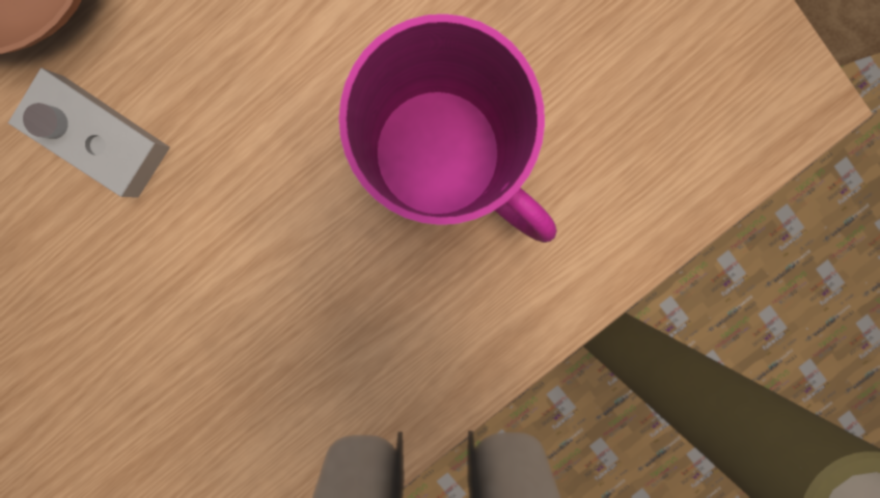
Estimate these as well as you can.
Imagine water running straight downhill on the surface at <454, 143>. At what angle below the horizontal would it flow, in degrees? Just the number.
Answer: 0
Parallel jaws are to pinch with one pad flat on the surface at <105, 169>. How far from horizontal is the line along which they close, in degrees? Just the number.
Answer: 90
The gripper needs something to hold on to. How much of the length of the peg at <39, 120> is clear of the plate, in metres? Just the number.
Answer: 0.008
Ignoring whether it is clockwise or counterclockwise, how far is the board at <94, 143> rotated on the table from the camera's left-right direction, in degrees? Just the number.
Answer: 35
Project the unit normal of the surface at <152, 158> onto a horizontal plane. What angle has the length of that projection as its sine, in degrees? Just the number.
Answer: 89
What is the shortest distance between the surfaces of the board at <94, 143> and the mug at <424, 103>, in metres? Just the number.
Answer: 0.133
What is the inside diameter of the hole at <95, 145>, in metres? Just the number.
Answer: 0.012
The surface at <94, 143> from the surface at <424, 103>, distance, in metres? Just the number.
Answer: 0.208
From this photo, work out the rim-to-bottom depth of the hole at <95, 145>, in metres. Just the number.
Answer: 0.004
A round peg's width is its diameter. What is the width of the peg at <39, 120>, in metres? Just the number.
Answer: 0.020
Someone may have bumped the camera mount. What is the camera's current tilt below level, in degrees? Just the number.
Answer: 84
